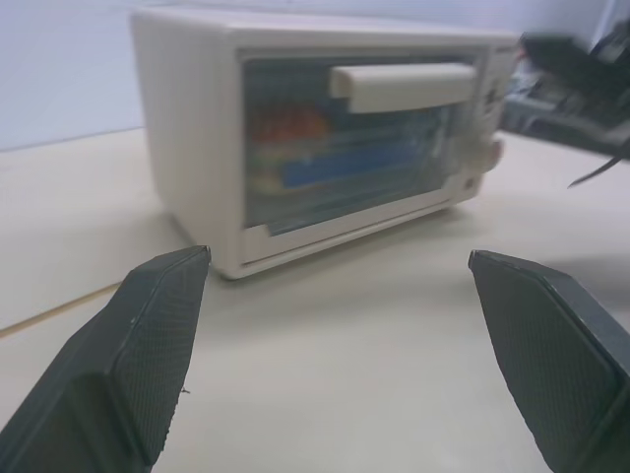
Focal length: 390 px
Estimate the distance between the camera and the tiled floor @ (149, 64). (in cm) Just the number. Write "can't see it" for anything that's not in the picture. can't see it
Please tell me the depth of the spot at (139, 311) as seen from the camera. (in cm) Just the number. 6.5
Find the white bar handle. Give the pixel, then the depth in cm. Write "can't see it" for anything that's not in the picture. (413, 86), 26.3 centimeters
